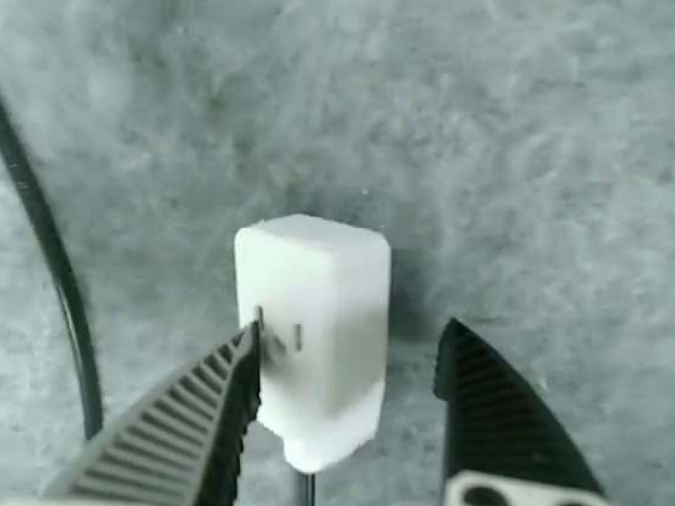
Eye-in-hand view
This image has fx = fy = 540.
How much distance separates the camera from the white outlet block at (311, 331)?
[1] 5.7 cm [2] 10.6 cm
[2]
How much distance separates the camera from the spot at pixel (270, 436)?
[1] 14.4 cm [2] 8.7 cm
[1]
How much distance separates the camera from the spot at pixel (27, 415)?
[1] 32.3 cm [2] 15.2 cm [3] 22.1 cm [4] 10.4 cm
[2]
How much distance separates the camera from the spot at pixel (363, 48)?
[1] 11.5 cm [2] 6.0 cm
[1]
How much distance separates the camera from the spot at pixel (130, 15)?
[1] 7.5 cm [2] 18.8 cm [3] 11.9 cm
[3]
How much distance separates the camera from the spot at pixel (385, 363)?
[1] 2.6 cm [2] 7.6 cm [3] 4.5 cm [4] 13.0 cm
[4]
